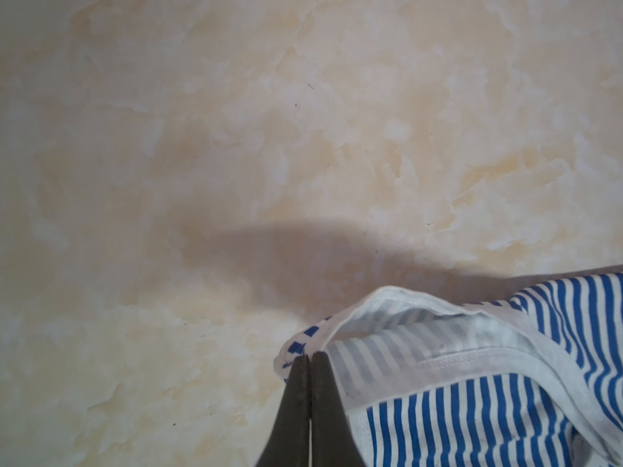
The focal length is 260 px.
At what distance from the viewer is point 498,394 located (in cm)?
16.6

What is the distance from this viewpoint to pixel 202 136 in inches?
6.45

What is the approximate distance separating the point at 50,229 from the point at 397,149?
0.227 meters

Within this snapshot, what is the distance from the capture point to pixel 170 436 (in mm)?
174

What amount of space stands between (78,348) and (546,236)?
309mm

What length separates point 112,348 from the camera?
17.0 centimetres

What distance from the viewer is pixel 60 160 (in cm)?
16.3

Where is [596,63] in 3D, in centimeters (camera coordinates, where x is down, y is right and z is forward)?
(-10.2, 18.2, 16.6)

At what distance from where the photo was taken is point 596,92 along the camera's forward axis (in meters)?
0.167

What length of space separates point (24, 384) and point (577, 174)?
378 millimetres

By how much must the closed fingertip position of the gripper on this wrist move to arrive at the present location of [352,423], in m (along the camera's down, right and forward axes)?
(0.057, 0.027, 0.063)

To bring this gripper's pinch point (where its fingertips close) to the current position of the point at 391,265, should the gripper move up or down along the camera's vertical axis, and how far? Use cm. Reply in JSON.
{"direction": "up", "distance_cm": 2.8}

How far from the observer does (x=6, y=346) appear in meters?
0.169

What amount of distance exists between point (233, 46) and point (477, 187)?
177 mm

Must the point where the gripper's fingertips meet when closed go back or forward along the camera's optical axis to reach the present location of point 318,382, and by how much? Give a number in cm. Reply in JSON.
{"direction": "back", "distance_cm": 1.7}

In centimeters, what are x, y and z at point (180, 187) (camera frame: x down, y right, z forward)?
(-2.8, -8.4, 16.5)

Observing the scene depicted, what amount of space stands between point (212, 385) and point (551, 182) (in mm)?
250

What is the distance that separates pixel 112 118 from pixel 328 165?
0.141 meters

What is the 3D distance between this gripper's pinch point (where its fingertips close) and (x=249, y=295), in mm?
83

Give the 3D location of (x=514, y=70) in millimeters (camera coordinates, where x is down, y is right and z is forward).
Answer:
(-97, 129, 165)

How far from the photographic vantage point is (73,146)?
163 mm

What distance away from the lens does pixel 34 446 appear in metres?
0.173
